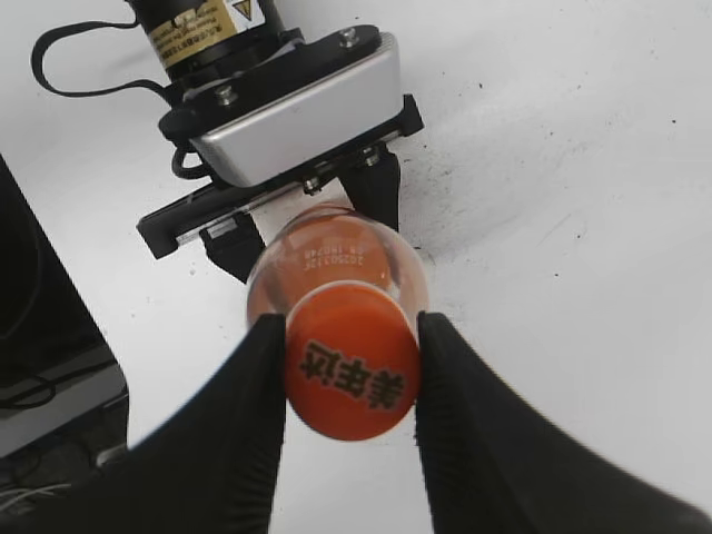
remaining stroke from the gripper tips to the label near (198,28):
13 centimeters
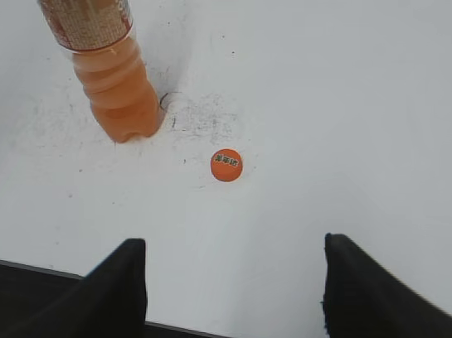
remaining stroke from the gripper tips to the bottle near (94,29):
20 centimeters
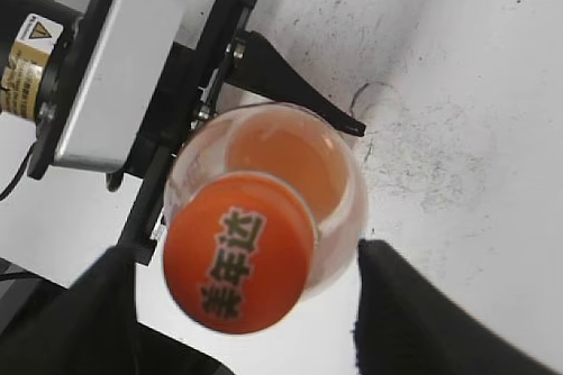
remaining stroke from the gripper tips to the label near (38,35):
13 centimeters
